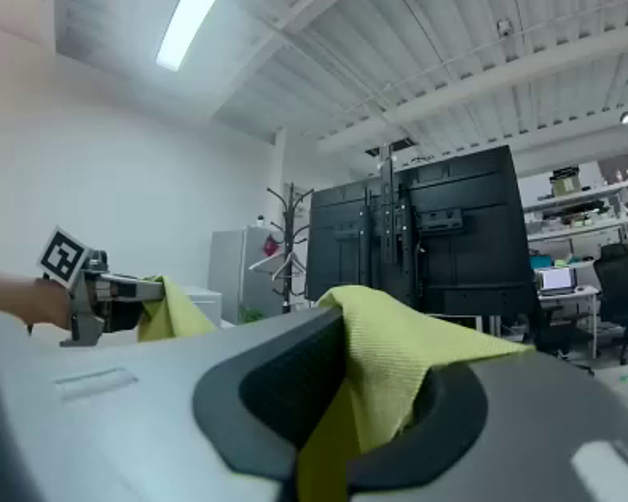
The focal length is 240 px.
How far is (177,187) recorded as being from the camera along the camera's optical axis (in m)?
2.217

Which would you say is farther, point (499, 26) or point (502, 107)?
point (502, 107)

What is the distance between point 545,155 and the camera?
2251 mm

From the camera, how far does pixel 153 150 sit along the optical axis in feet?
6.682

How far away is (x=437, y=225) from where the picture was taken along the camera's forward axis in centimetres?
88.4

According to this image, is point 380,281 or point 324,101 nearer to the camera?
point 380,281

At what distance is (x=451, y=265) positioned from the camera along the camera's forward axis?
0.913 meters

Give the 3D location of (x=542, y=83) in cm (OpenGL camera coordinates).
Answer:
(228.0, 154.2, -135.5)

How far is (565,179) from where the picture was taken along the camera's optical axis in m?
1.877

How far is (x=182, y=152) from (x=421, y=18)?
2.516 metres

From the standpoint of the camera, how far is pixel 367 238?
108.5cm

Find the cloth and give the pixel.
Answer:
[370,399]

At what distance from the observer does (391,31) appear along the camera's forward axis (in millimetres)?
1245

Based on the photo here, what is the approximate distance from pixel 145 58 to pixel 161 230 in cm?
161.2

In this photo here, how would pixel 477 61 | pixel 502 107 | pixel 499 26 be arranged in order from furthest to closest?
pixel 502 107 → pixel 477 61 → pixel 499 26

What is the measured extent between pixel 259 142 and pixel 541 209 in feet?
12.724

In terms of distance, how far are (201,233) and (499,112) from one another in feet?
11.717

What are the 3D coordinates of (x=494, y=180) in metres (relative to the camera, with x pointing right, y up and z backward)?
(0.734, 0.253, -0.784)
